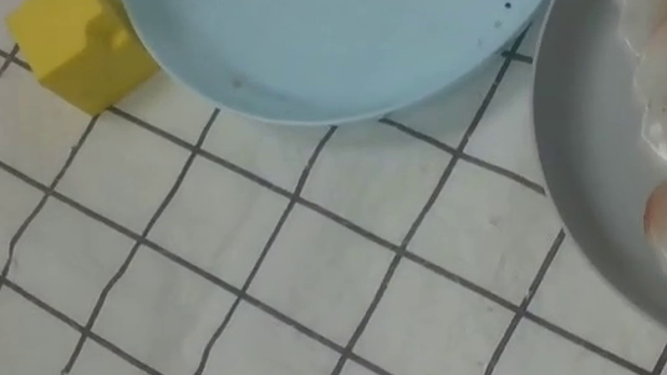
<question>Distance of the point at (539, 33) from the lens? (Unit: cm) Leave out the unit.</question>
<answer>37.5</answer>
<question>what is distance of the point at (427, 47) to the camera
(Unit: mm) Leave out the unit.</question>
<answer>411</answer>
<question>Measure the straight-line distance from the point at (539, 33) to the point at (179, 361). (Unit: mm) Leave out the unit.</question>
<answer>171</answer>
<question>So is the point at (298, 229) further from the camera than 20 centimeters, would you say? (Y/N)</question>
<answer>Y</answer>
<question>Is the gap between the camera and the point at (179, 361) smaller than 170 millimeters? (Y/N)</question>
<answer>N</answer>
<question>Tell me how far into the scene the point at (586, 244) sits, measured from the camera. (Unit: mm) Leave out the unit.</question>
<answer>351</answer>
